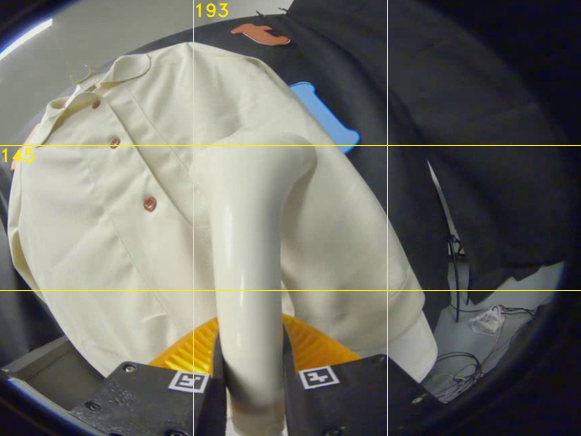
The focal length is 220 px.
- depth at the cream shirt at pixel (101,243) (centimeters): 14.9
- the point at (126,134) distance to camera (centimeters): 17.1
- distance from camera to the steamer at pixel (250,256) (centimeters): 10.2
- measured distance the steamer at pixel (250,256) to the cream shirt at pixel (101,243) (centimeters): 16.2
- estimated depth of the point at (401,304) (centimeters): 17.6
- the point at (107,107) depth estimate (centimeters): 16.7
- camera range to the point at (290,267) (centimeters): 17.7
